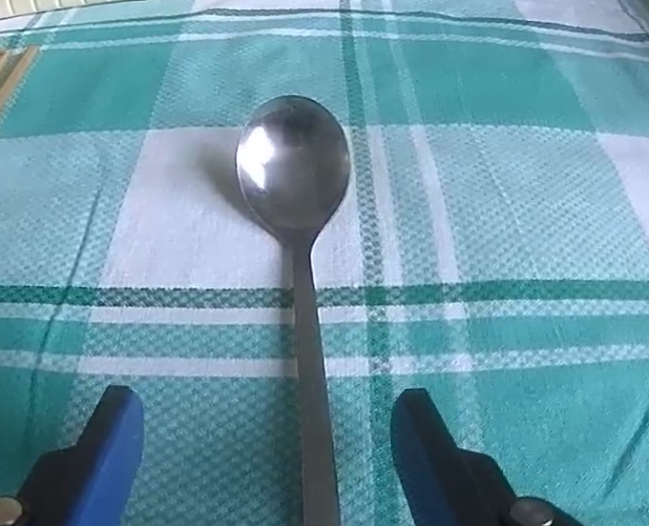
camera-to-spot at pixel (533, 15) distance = 28.8 centimetres
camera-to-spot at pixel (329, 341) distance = 15.5 centimetres
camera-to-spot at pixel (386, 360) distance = 15.2 centimetres
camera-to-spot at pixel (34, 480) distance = 7.9 centimetres
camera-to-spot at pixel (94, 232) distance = 17.7 centimetres
